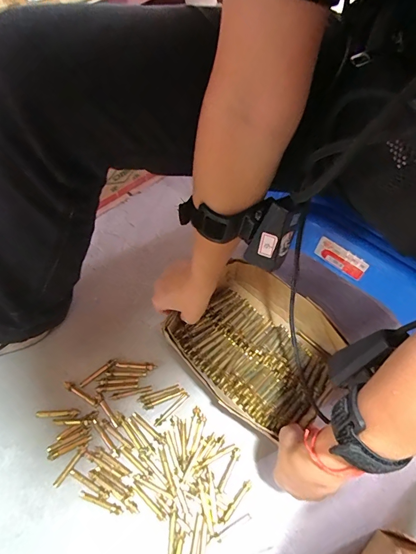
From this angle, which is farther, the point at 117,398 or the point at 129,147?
the point at 117,398

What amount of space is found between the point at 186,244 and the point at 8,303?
0.282 meters

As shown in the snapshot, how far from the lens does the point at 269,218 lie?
30.2 centimetres

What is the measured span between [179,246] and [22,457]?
369 millimetres

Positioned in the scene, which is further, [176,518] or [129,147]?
[176,518]

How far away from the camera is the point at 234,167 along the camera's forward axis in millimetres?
271

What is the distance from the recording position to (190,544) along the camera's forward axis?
41.6cm

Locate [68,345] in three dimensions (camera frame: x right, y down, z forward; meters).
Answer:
(-0.207, 0.102, 0.536)

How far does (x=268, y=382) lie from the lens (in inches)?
18.79

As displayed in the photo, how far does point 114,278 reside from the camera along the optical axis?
58.8 cm

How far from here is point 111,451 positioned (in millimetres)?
467

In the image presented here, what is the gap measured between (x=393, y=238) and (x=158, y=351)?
354mm

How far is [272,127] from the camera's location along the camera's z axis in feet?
0.801

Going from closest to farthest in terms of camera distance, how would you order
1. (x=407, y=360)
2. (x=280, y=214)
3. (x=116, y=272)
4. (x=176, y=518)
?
(x=407, y=360) → (x=280, y=214) → (x=176, y=518) → (x=116, y=272)

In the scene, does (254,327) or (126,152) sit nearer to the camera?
(126,152)

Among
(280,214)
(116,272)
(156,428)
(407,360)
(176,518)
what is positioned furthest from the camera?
(116,272)

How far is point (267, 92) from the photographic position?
0.740 feet

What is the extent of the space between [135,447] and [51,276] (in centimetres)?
24.4

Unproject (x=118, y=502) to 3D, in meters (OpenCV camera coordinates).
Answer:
(-0.108, 0.274, 0.438)

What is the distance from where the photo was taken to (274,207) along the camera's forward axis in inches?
11.56

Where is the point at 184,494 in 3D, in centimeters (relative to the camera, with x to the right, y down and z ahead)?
(-2.9, 26.4, 43.8)

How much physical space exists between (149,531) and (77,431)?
0.150m

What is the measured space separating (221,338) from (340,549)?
0.280 metres
